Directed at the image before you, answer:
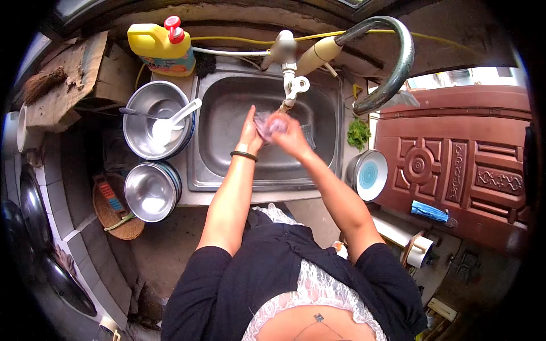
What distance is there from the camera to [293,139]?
14.86 inches

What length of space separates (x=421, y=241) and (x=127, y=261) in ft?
8.354

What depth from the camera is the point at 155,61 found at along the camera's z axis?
29.6 centimetres

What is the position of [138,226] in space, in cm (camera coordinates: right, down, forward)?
(-81.8, 37.2, 80.4)

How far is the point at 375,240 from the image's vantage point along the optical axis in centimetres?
28.9

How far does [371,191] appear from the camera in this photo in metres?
0.573

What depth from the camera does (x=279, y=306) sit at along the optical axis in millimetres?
172

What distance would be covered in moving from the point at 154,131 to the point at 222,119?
308 millimetres

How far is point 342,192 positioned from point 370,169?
314mm

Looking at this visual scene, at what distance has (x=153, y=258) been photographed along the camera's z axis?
3.777ft

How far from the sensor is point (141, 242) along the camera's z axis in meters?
1.024

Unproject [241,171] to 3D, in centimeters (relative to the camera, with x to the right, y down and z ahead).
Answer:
(-6.8, 1.0, 40.3)

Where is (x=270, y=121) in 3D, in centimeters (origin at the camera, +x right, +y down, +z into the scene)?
(-0.1, -10.9, 40.9)

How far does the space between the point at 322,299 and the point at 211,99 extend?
2.291 ft

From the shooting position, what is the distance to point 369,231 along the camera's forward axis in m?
0.310

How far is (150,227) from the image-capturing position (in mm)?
1048
